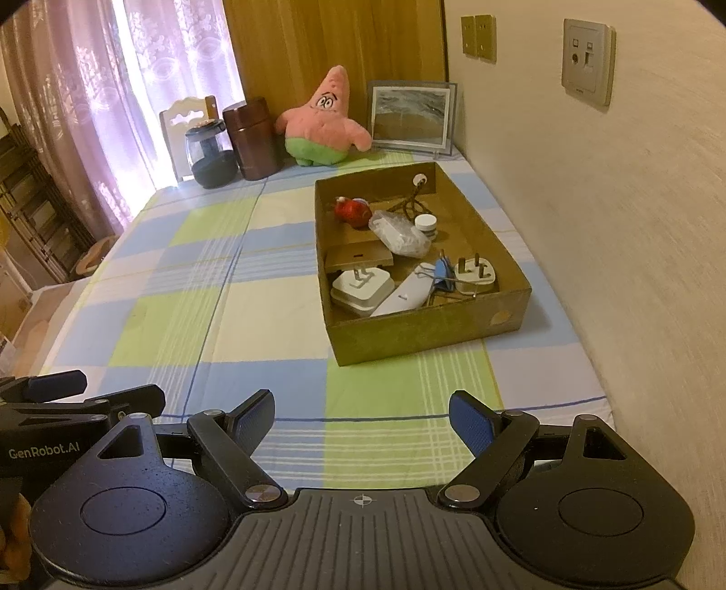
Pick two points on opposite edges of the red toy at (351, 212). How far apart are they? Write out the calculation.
Physical size ≈ 4.4 cm
Edges: (348, 224), (357, 198)
Size in pixels = √((357 - 348)² + (224 - 198)²) = 28 px
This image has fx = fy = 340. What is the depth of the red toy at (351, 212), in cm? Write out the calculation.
Depth = focal length × physical size / size in pixels = 340 × 4.4 / 28 = 53.4 cm
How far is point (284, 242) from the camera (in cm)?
54.2
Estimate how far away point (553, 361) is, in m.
0.325
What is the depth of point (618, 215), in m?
0.242
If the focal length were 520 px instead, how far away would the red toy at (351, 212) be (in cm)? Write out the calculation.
Depth = focal length × physical size / size in pixels = 520 × 4.4 / 28 = 81.7 cm
